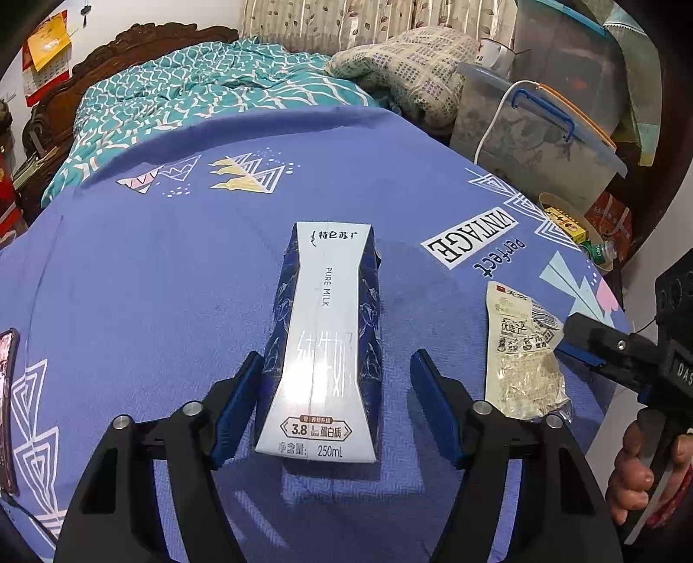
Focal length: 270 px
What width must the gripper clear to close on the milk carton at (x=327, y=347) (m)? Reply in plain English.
A grasp on the milk carton at (x=327, y=347) requires a jaw opening of about 0.047 meters.
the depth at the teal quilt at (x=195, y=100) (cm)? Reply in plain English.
In camera coordinates, the teal quilt at (x=195, y=100) has a depth of 60.0 centimeters.
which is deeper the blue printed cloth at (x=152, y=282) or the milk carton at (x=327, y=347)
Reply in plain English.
Comparing how far the blue printed cloth at (x=152, y=282) and the milk carton at (x=327, y=347) are from the camera, the farther is the blue printed cloth.
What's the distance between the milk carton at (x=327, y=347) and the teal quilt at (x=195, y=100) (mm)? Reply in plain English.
Between the milk carton at (x=327, y=347) and the teal quilt at (x=195, y=100), the distance is 934 millimeters.
